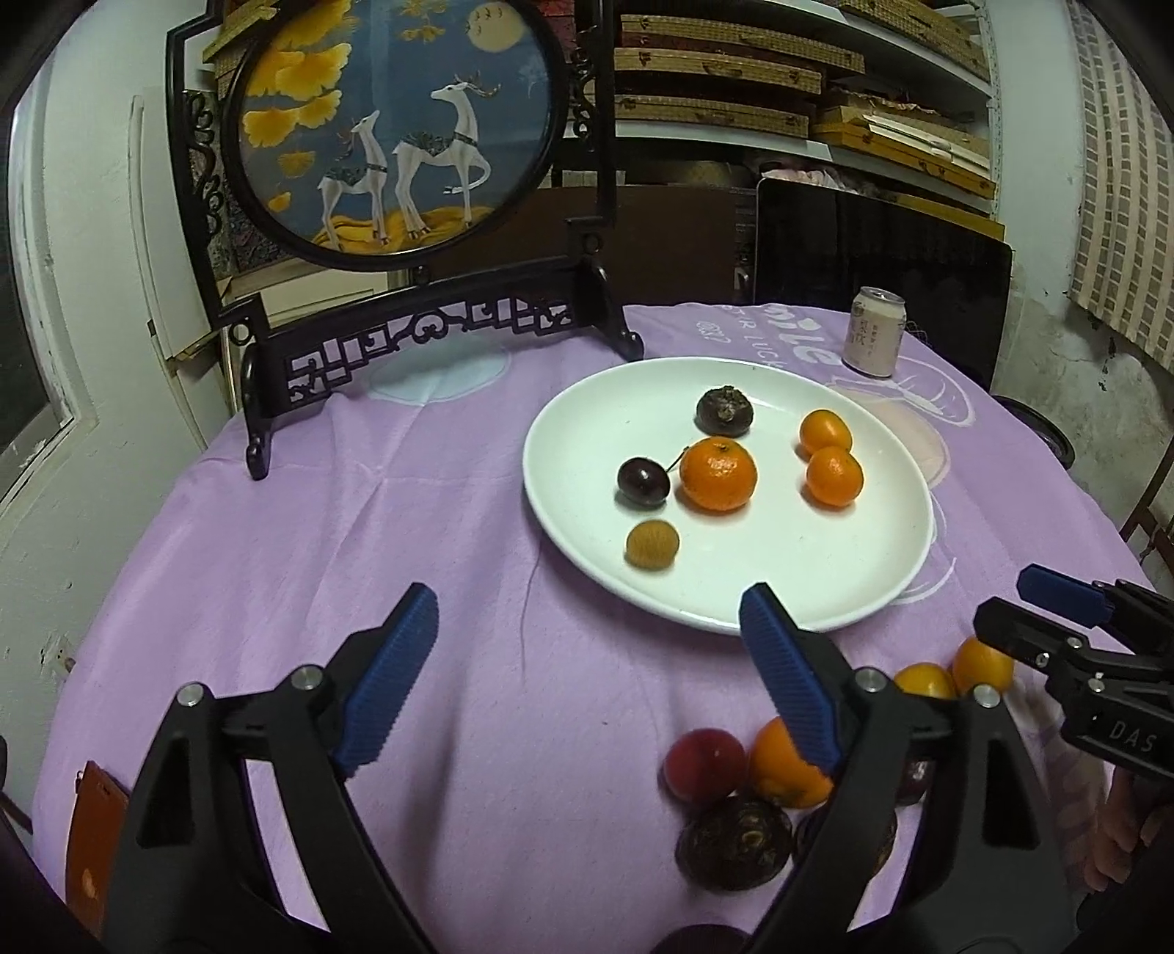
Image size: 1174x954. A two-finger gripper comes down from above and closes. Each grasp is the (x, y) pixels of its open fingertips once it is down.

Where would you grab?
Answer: [[674, 459], [772, 531]]

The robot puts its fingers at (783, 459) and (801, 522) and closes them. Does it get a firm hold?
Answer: No

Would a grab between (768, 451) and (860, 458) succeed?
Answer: No

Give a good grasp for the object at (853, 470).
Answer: [[789, 472], [872, 506]]

